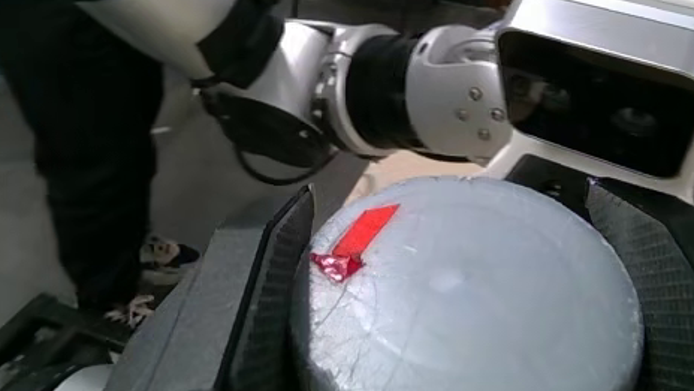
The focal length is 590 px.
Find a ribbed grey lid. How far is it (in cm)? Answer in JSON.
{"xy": [464, 313], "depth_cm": 7.2}
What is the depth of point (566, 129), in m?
0.143
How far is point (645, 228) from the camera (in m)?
0.082
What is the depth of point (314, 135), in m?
0.298
